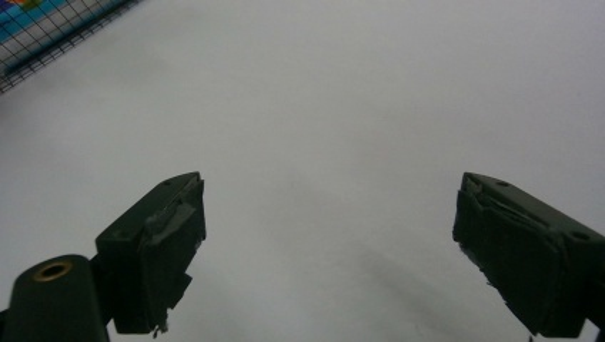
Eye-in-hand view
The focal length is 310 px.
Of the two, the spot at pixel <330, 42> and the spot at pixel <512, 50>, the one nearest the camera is the spot at pixel <512, 50>.
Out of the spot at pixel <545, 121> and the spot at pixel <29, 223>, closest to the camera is the spot at pixel <545, 121>.
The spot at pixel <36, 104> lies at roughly 309 millimetres from the camera.
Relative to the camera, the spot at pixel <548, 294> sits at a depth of 63 millimetres.
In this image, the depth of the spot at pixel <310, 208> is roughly 180 millimetres.
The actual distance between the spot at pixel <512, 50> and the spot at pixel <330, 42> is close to 133 millimetres.
